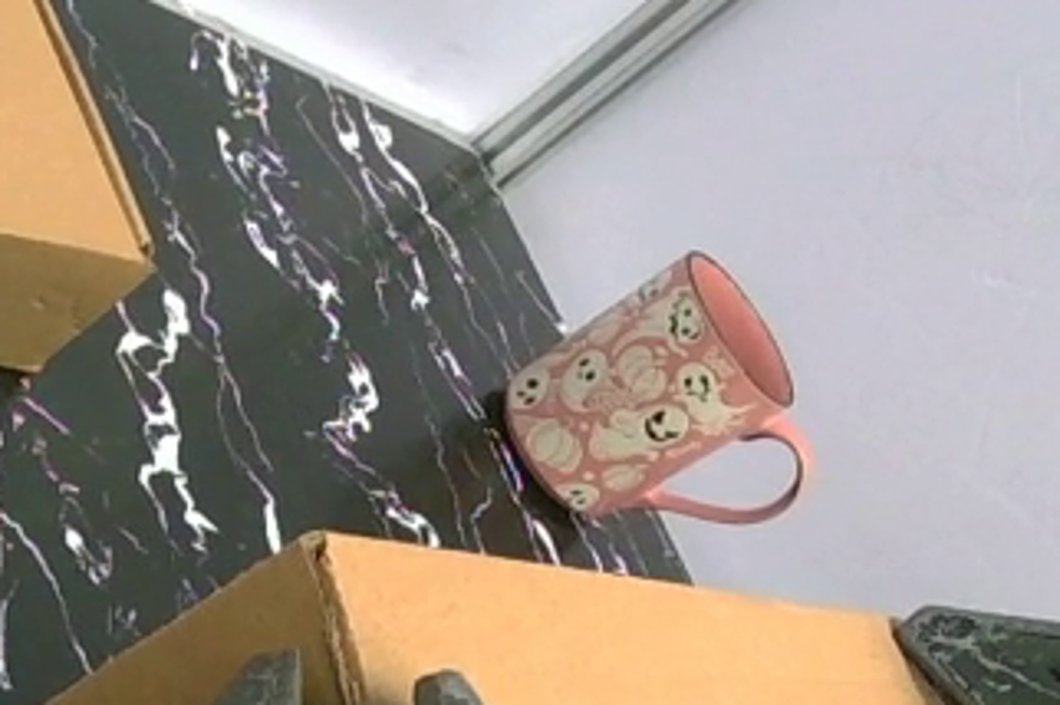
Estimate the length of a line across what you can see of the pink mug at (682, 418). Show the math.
Real span ≈ 12.9 cm
Edge pixels: (563, 502), (779, 351)
Span in the image = √((779 - 563)² + (502 - 351)²) = 264 px
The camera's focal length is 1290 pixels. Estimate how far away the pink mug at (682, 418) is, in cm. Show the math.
Depth = focal length · real span / span in the image = 1290 · 12.9 / 264 = 63.0 cm
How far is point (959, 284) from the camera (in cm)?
71.6
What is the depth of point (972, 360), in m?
0.71
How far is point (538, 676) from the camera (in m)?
0.18
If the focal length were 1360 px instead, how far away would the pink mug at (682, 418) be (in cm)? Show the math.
Depth = focal length · real span / span in the image = 1360 · 12.9 / 264 = 66.5 cm
